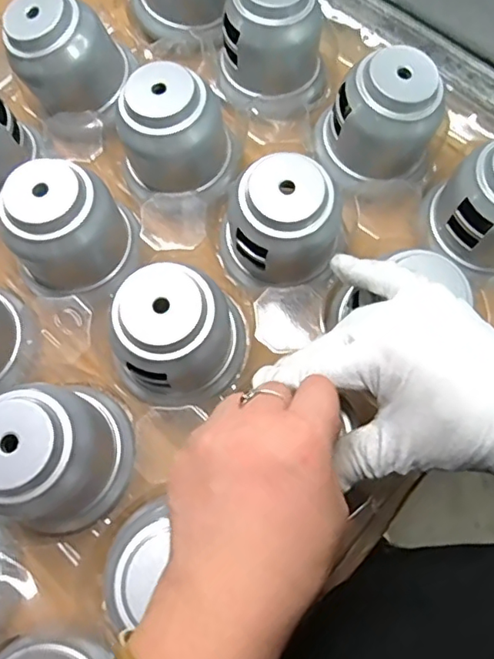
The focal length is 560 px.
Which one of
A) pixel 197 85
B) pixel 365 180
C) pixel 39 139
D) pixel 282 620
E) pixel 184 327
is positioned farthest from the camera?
pixel 39 139

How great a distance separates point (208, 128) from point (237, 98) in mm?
72

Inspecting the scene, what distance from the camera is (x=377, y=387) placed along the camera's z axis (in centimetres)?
26.2

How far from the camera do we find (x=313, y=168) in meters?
0.342

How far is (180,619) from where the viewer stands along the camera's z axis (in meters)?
0.203

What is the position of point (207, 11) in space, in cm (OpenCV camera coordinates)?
(-3.4, -27.0, 46.5)

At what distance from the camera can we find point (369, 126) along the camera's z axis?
0.372 metres

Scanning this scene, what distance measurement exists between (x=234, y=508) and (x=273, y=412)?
4.1cm

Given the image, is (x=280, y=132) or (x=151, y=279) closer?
(x=151, y=279)

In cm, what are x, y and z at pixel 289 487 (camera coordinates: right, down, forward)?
(1.6, 6.0, 21.1)

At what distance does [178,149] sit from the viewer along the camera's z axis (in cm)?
38.6

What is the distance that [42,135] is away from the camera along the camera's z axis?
450 mm

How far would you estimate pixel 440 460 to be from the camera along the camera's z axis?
25.3 centimetres

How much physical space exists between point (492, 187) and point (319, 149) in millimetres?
136

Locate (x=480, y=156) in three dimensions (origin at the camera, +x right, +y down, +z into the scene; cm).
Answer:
(14.9, -11.0, 34.6)

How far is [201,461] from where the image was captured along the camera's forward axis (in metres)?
0.222

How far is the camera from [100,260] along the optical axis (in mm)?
381

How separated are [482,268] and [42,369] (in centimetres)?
31.5

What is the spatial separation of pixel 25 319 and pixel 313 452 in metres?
0.268

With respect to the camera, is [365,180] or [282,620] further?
[365,180]

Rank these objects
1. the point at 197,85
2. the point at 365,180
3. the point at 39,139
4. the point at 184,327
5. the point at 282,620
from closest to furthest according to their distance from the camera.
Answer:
the point at 282,620 → the point at 184,327 → the point at 197,85 → the point at 365,180 → the point at 39,139

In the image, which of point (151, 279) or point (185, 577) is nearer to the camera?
point (185, 577)

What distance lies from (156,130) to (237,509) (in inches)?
10.36
